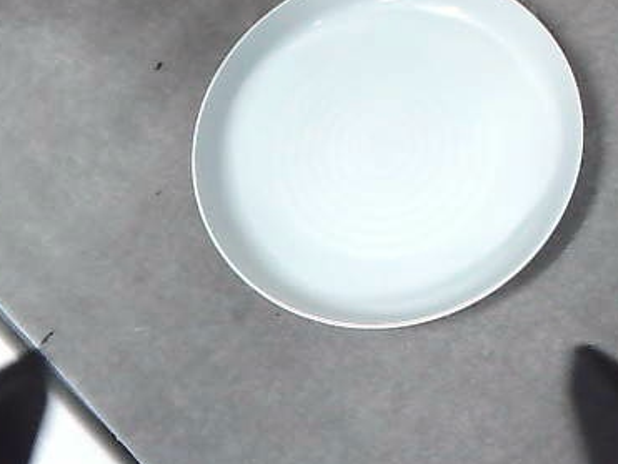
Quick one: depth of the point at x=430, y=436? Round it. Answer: 0.33 metres
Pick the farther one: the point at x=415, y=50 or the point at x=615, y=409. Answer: The point at x=415, y=50
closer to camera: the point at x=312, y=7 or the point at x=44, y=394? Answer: The point at x=44, y=394
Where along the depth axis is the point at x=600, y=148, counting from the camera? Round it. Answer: 0.34 metres
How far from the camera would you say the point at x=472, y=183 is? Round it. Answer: 0.35 metres
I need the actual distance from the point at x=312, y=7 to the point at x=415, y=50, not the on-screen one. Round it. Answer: 0.06 metres
